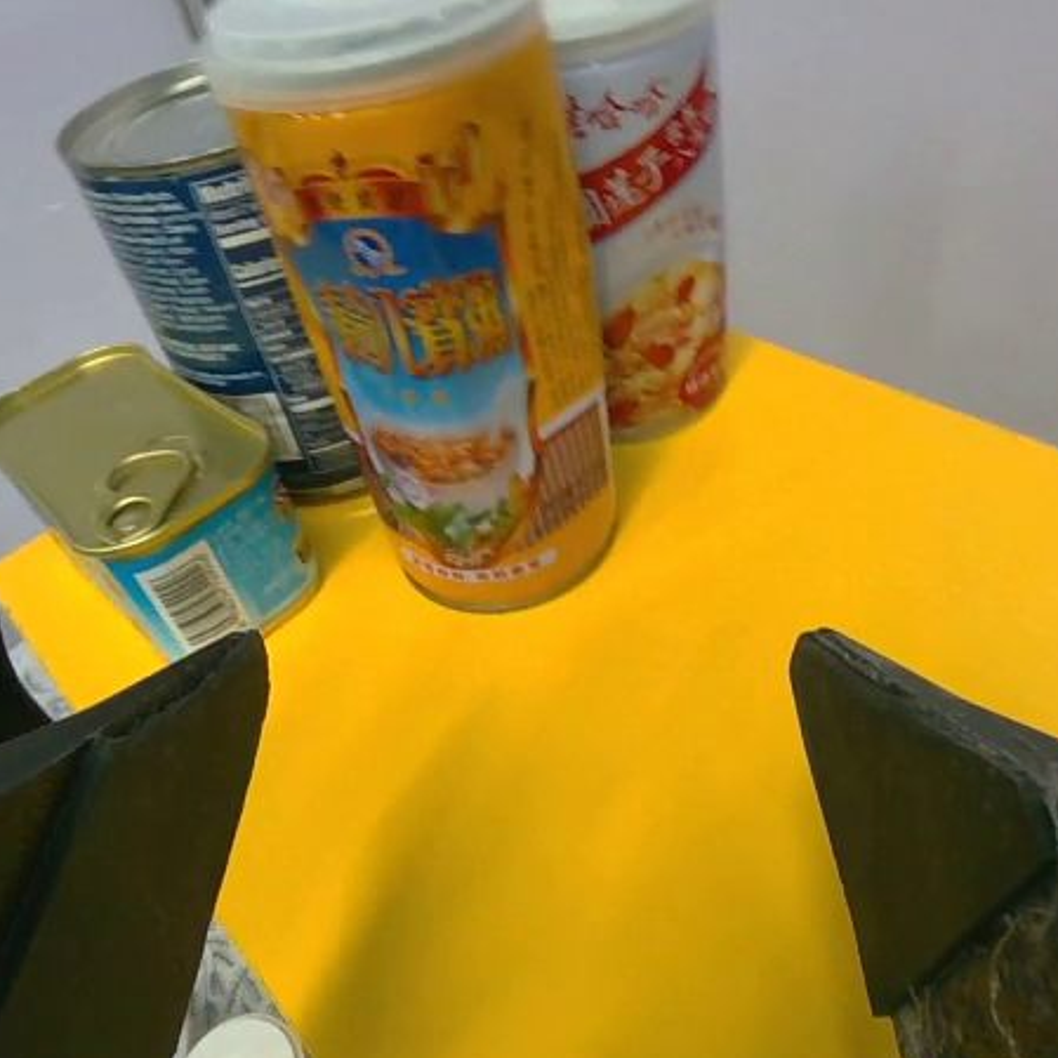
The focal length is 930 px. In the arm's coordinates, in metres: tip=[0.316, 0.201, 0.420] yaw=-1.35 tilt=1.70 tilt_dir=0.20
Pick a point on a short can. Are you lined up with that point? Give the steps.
Short can: at (147, 477)
Where the gripper would land if lowered vertically: (591, 853)
Gap right in the picture ~ -0.104 m
Gap up in the picture ~ 0.086 m
Picture right, in the arm's axes = (cos(yaw), sin(yaw)) = (cos(-1.35), sin(-1.35)) = (0.219, -0.976)
Picture up, in the arm's axes = (-sin(yaw), cos(yaw)) = (0.976, 0.219)
Move = gap right * picture right + gap up * picture up = -0.104 * (0.219, -0.976) + 0.086 * (0.976, 0.219) = (0.061, 0.120) m
New position = tip + move = (0.316, 0.201) + (0.061, 0.120) = (0.377, 0.321) m
Length of the move = sqrt(0.061**2 + 0.120**2) = 0.135 m
Lined up (within 0.02 m)? 0.135 >= 0.02, so no
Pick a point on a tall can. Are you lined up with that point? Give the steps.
Tall can: at (389, 90)
Where the gripper would land if lowered vertically: (591, 853)
Gap right in the picture ~ -0.012 m
Gap up in the picture ~ 0.067 m
Picture right, in the arm's axes = (cos(yaw), sin(yaw)) = (cos(-1.35), sin(-1.35)) = (0.219, -0.976)
Picture up, in the arm's axes = (-sin(yaw), cos(yaw)) = (0.976, 0.219)
Move = gap right * picture right + gap up * picture up = -0.012 * (0.219, -0.976) + 0.067 * (0.976, 0.219) = (0.063, 0.026) m
New position = tip + move = (0.316, 0.201) + (0.063, 0.026) = (0.379, 0.227) m
Length of the move = sqrt(0.063**2 + 0.026**2) = 0.068 m
Lined up (within 0.02 m)? 0.068 >= 0.02, so no
